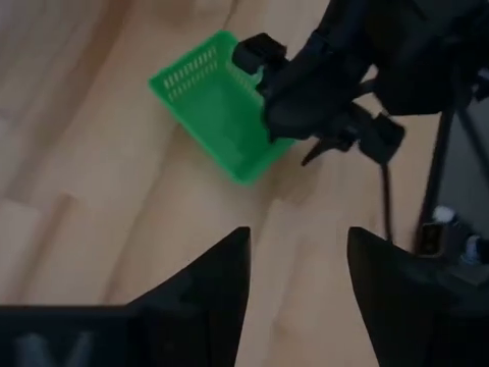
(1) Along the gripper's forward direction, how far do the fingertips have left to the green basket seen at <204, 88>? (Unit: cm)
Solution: Approx. 33.7 cm.
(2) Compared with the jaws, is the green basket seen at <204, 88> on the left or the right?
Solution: Left, judging by the image.
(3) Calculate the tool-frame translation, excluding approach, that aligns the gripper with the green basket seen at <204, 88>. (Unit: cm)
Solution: Move 9.9 cm to the left and 3.0 cm up.
